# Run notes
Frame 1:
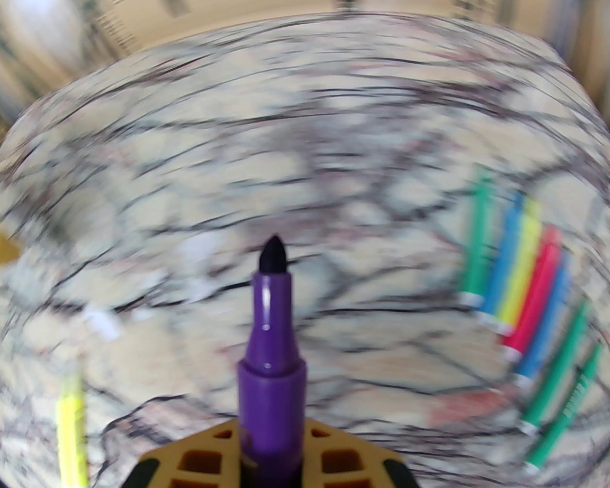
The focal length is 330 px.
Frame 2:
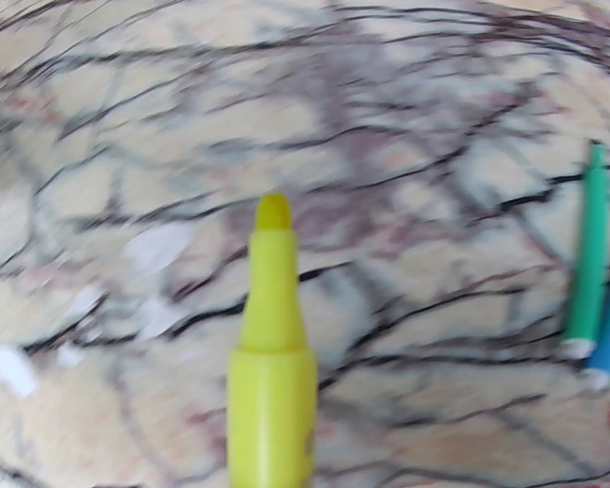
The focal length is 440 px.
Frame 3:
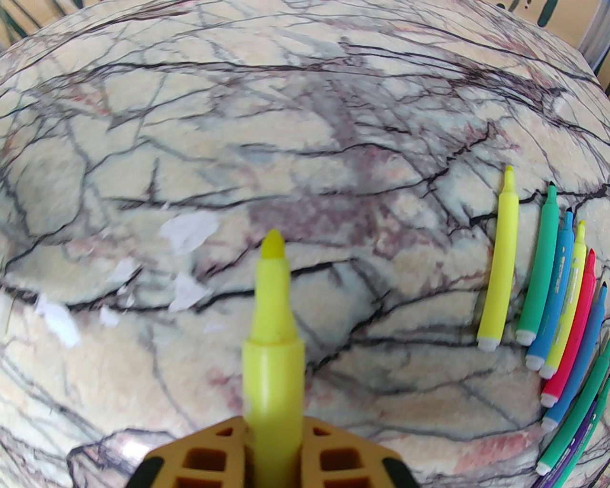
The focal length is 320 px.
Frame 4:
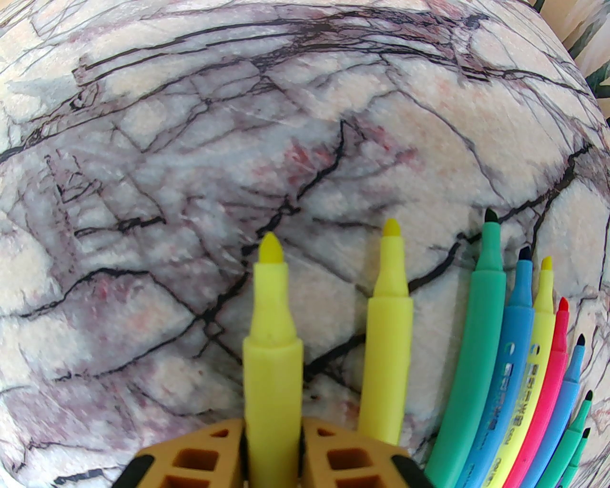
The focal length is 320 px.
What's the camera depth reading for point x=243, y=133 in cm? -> 11.3
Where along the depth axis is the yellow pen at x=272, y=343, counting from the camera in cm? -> 7.3
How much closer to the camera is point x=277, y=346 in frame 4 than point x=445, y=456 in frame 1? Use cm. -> 9.4
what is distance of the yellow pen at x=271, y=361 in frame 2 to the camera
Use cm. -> 6.4
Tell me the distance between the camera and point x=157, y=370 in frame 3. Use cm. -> 16.2
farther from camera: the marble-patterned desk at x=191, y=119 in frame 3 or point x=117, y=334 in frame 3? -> marble-patterned desk at x=191, y=119 in frame 3
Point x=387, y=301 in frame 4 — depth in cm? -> 9.1
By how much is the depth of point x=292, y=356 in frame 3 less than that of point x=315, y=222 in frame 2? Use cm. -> 13.7
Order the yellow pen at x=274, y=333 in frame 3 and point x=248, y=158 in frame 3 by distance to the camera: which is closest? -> yellow pen at x=274, y=333 in frame 3
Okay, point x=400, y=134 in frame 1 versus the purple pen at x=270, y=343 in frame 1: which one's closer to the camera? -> purple pen at x=270, y=343 in frame 1
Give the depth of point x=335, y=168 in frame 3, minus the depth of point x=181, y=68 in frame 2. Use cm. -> -7.2
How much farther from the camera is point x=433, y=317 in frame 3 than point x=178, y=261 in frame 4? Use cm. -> 5.2
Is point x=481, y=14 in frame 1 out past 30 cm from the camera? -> yes
